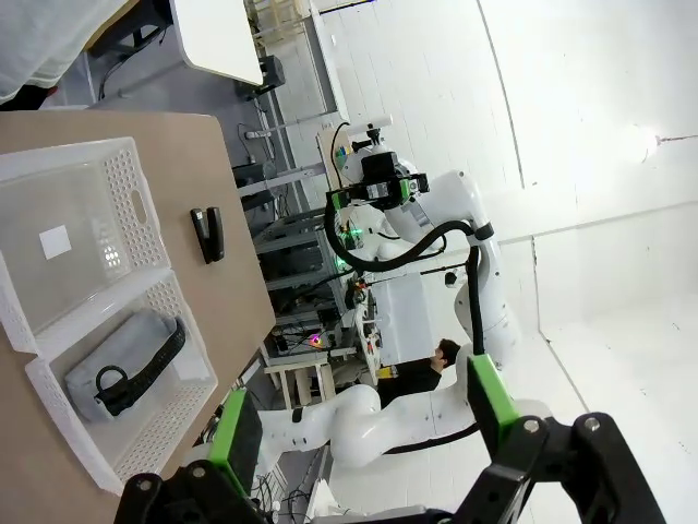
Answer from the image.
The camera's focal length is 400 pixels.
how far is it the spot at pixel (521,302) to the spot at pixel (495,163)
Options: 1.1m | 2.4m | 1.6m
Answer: 1.6m
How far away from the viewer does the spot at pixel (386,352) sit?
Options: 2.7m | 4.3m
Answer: 2.7m
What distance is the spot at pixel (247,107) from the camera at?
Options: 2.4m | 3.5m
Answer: 3.5m
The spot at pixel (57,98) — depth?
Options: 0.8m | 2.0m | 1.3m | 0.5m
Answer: 1.3m
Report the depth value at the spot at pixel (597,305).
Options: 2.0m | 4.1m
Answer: 4.1m
